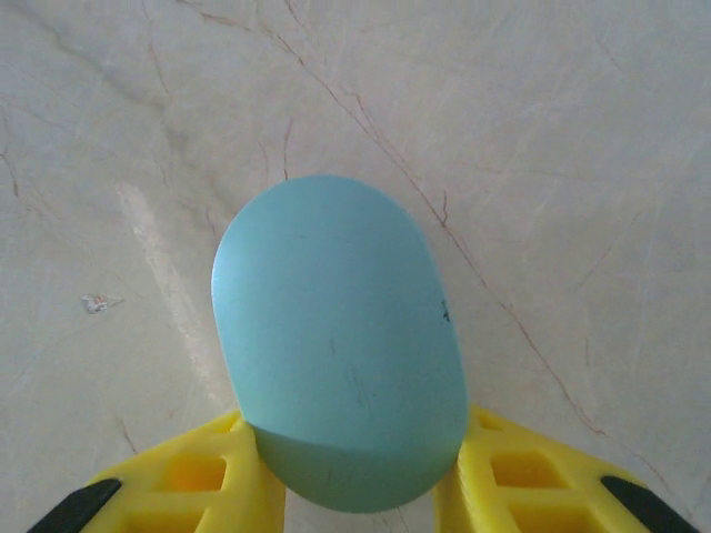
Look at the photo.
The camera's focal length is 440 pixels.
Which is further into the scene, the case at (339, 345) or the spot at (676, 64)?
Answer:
the spot at (676, 64)
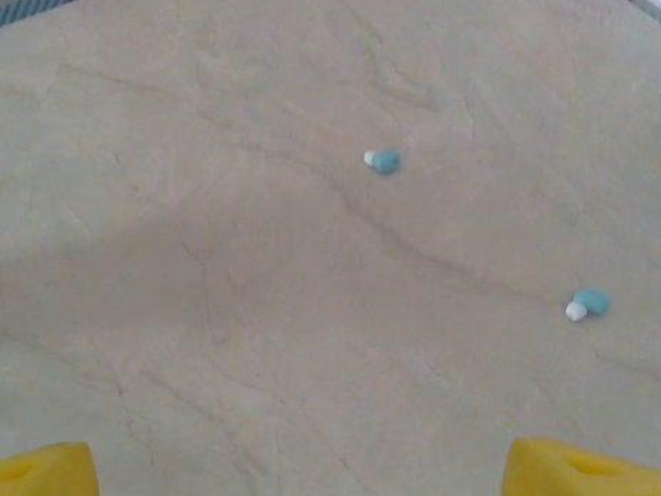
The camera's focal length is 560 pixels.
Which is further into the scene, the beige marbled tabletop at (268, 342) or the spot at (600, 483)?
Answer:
the beige marbled tabletop at (268, 342)
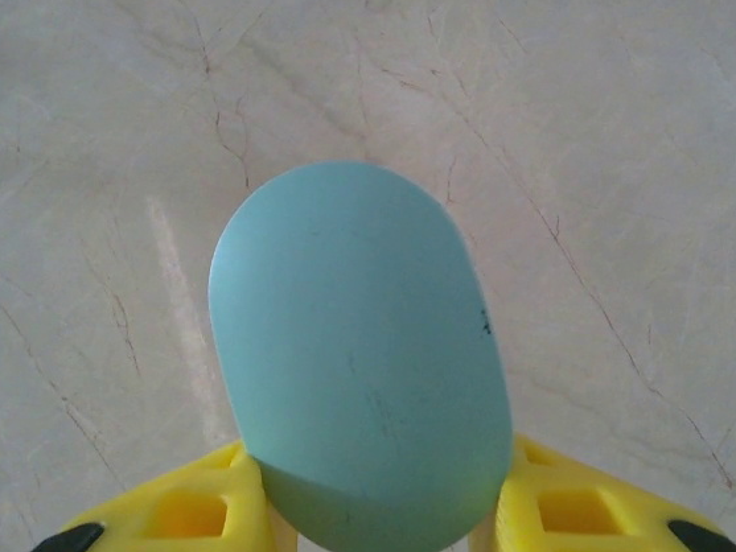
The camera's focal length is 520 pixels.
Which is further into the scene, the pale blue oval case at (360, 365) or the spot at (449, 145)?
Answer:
the spot at (449, 145)
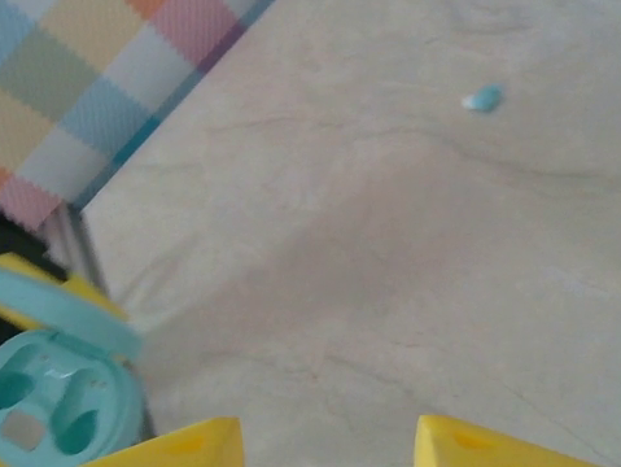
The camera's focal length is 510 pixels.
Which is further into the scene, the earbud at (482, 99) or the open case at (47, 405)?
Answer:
the earbud
